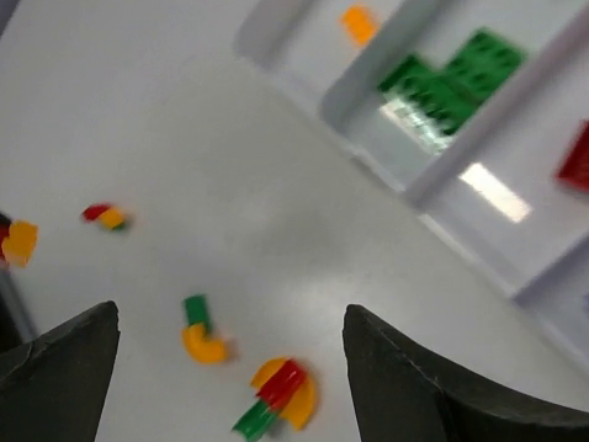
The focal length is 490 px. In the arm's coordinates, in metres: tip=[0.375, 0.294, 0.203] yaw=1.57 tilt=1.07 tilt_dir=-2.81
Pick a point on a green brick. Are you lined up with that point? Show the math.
Green brick: at (478, 70)
Where the gripper would land if lowered vertically: (395, 308)
Error right in the image ≈ 0.058 m
Error up in the image ≈ 0.134 m
Image right, in the arm's axes = (cos(yaw), sin(yaw)) = (cos(1.57), sin(1.57)) = (0.001, 1.000)
Image up, in the arm's axes = (-sin(yaw), cos(yaw)) = (-1.000, 0.001)
Move = error right × image right + error up × image up = 0.058 × (0.001, 1.000) + 0.134 × (-1.000, 0.001) = (-0.134, 0.058) m
Target = tip + move = (0.375, 0.294) + (-0.134, 0.058) = (0.241, 0.352) m
Length of the move = √((-0.134)² + 0.058²) = 0.146 m
Lined up (within 0.02 m)? 0.146 ≥ 0.02, so no
